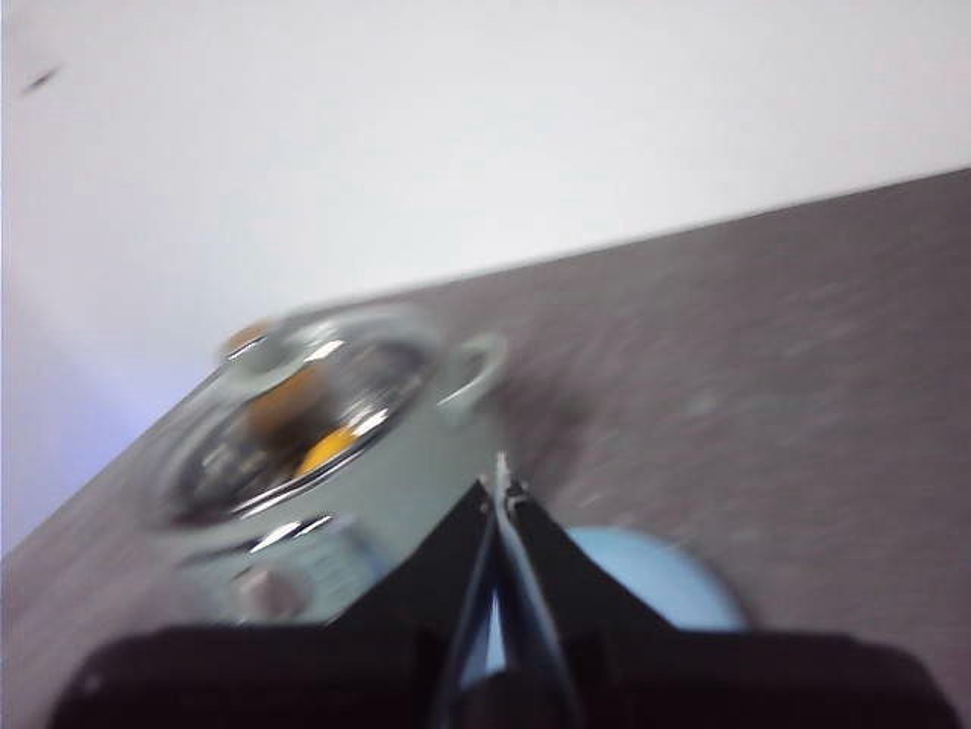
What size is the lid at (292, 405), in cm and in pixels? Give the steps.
Actual span ≈ 22.6 cm
Opposite edges: (146, 515), (416, 313)
Span in pixels = √((416 - 146)² + (515 - 313)²) = 337 px
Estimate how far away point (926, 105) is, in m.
0.62
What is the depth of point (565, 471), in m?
0.51
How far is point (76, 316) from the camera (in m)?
1.41
